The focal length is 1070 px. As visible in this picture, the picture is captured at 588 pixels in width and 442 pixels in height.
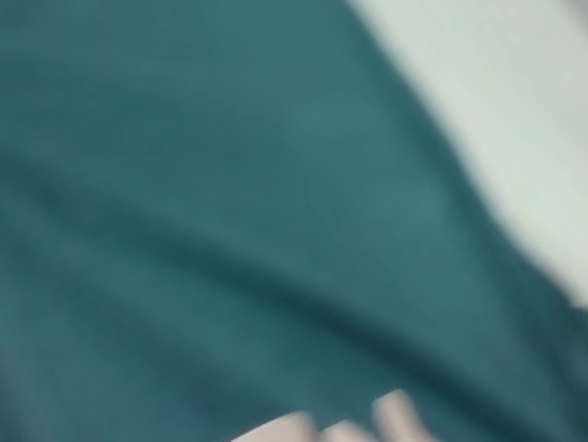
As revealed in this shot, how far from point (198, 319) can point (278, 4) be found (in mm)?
232

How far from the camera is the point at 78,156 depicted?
0.35m

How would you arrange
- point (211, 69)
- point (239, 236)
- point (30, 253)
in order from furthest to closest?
point (211, 69) → point (239, 236) → point (30, 253)

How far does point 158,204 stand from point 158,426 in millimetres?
82

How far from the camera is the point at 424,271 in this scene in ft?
1.48

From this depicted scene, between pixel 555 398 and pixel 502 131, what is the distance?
217mm

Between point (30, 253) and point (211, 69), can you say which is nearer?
point (30, 253)

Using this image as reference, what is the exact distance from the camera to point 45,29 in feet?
1.28

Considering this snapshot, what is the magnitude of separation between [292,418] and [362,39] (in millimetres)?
275

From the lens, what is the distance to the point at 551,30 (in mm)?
808

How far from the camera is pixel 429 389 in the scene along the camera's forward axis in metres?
0.40

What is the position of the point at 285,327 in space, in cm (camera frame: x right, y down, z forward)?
(-0.3, 3.6, 36.9)

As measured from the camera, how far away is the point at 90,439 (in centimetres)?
28.9

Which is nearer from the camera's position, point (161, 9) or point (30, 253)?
point (30, 253)

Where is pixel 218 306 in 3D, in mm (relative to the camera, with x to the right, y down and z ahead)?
(-25, 28, 353)

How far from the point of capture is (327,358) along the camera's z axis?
374mm

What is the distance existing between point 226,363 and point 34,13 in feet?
0.50

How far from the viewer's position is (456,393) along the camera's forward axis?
1.325 ft

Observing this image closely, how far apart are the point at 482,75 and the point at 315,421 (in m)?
0.36

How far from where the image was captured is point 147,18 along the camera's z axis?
0.44m

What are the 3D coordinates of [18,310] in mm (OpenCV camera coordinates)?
(-76, 25, 300)

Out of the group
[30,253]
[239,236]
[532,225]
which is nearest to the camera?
[30,253]

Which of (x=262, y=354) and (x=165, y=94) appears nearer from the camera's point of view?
(x=262, y=354)
